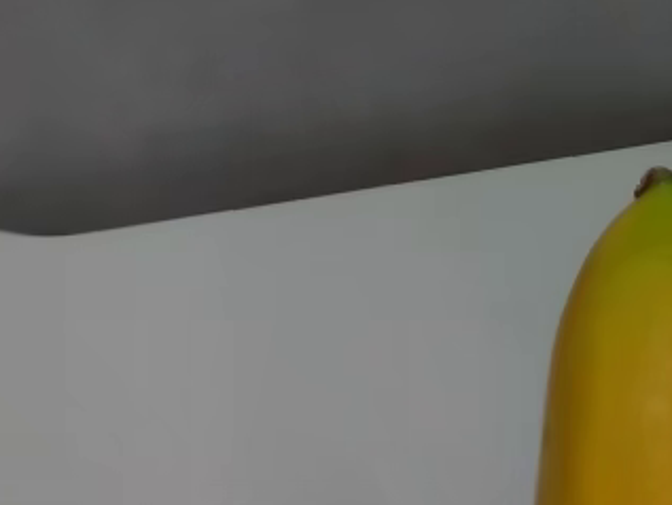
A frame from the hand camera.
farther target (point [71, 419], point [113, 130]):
point [113, 130]
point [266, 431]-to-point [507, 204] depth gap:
11.5 cm
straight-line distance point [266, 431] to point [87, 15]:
17.6 cm
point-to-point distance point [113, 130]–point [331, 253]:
10.5 cm
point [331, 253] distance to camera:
53.4 cm
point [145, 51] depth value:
51.8 cm
